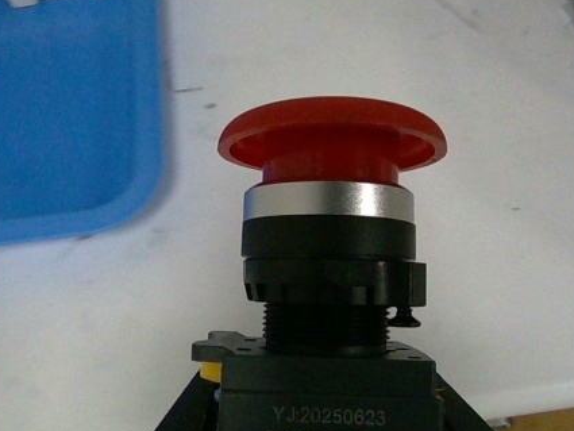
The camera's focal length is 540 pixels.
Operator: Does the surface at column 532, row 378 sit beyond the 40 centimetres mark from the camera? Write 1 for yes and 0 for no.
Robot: 0
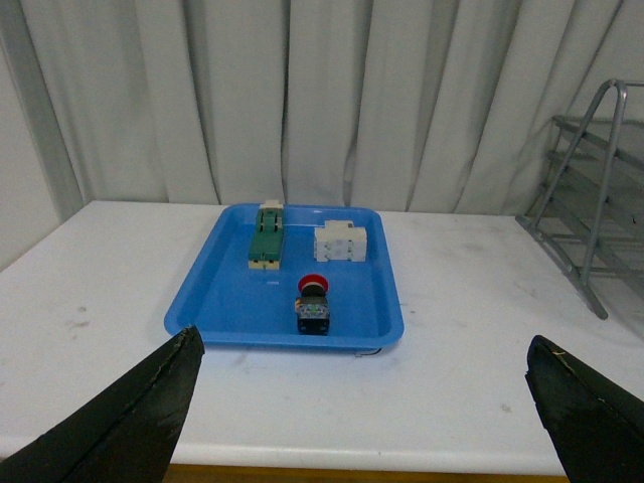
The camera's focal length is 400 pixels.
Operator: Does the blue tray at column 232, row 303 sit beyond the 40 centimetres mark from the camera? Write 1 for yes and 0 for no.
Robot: 1
